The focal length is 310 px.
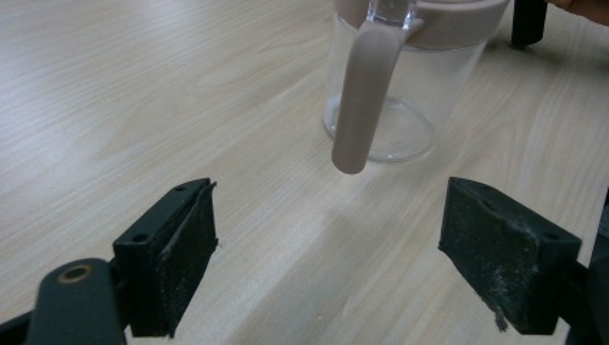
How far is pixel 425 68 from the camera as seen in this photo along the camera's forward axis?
0.471ft

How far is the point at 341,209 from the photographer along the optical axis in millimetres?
170

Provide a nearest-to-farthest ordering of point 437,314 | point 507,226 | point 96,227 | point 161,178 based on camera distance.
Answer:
point 507,226 → point 437,314 → point 96,227 → point 161,178

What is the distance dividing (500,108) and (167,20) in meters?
0.309

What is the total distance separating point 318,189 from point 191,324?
9.1 centimetres

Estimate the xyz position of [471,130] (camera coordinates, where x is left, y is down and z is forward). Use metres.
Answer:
(-0.117, -0.030, 0.217)

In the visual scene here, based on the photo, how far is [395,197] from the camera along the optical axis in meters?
0.177

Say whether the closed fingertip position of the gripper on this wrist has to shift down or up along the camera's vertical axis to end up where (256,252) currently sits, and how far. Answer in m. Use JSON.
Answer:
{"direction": "down", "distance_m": 0.031}

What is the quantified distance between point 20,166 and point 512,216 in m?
0.240

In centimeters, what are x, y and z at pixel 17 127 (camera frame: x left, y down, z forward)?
(18.6, -3.0, 20.0)

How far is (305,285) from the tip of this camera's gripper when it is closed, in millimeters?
54

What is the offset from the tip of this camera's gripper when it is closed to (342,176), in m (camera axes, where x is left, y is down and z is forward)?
(-0.013, -0.005, 0.072)

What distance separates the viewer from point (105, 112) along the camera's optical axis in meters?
0.213

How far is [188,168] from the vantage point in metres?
0.184

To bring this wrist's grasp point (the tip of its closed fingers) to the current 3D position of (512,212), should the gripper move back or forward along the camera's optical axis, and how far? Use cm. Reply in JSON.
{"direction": "back", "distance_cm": 3.8}

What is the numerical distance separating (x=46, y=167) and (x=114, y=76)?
0.093 m

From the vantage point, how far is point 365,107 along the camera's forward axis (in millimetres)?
128

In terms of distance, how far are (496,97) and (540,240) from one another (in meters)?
0.218

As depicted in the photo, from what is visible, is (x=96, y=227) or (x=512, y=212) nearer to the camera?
(x=512, y=212)

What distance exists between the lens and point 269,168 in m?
0.187

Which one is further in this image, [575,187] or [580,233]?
[575,187]

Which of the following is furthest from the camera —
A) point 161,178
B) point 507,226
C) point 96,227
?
point 161,178

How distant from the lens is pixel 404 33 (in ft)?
0.382

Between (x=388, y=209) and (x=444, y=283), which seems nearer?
(x=444, y=283)

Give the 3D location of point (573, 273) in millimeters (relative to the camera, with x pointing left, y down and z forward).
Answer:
(-56, 21, 64)

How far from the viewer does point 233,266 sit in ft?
0.485

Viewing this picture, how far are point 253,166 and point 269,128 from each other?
0.034 metres
